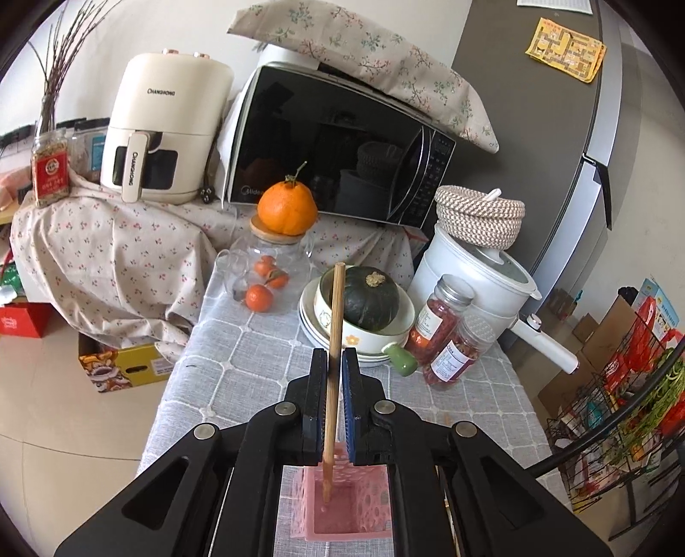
Prompt: In this picture, how far from the camera is the spot at (315,425)? Use a full sentence.
Response: The camera sees the spot at (315,425) at a depth of 7.2 centimetres.

Prompt: Verify: the spot at (473,289) has smaller depth from the camera than the spot at (544,290).
Response: yes

Prompt: At what distance from the camera does the spot at (469,278) appear? Use a full sentence.
Response: The z-distance from the camera to the spot at (469,278) is 38.0 centimetres.

